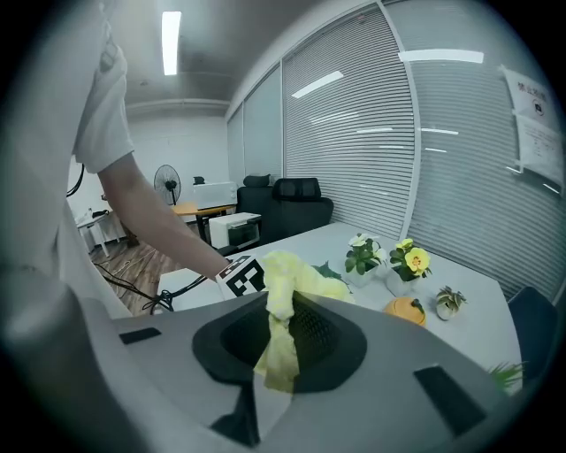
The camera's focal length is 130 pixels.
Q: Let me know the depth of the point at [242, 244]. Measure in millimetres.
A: 1081 millimeters
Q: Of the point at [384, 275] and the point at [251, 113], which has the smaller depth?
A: the point at [384, 275]
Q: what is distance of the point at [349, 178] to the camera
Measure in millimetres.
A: 776 millimeters
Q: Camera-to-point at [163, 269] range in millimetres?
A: 1360 millimeters
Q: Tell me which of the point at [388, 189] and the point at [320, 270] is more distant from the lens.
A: the point at [388, 189]
